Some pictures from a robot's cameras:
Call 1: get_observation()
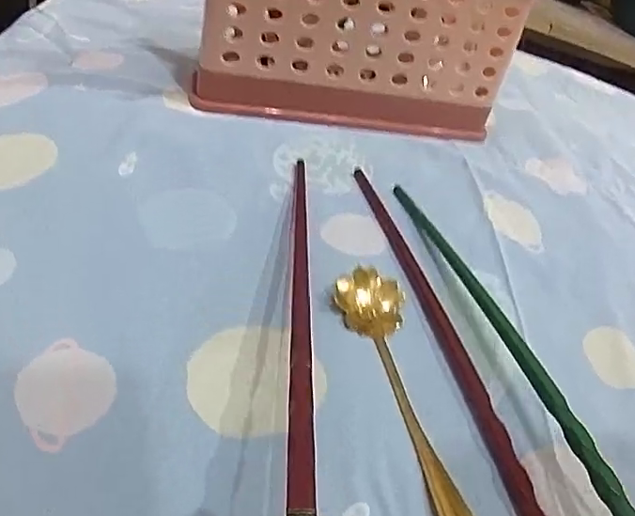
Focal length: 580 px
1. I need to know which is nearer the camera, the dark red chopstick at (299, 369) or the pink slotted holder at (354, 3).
That would be the dark red chopstick.
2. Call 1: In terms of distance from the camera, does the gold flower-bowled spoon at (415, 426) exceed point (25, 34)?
no
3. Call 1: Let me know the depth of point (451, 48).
0.318m, roughly.
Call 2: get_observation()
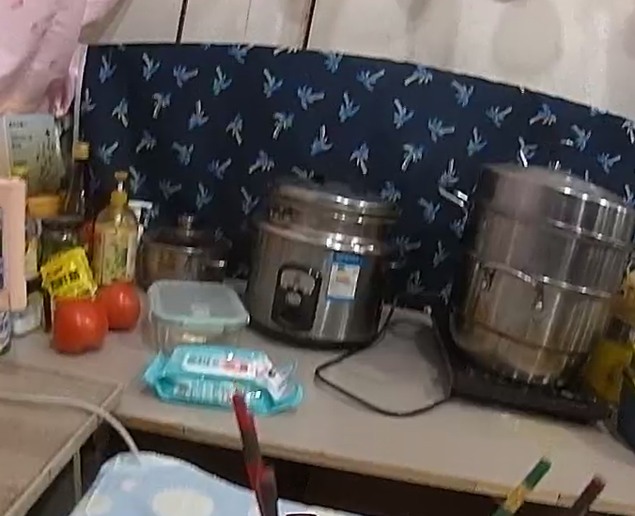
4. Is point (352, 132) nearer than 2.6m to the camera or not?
yes
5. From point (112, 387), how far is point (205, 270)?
My estimate is 0.467m.
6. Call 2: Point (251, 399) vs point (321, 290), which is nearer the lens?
The nearer one is point (251, 399).
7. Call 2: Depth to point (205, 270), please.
Looks like 1.110m.
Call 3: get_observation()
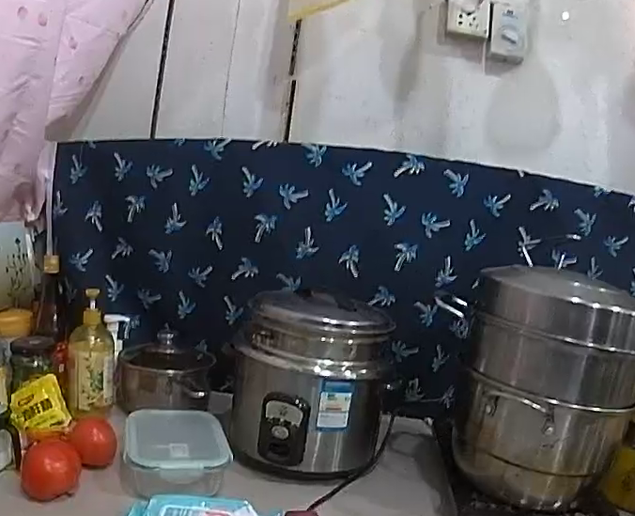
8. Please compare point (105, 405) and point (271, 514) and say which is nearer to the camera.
Point (271, 514) is in front.
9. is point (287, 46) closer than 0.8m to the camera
no
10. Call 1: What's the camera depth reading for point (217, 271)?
0.225m.
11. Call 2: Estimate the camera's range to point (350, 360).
That's 0.950m.
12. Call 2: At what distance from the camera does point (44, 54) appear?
Estimated at 1.012m.
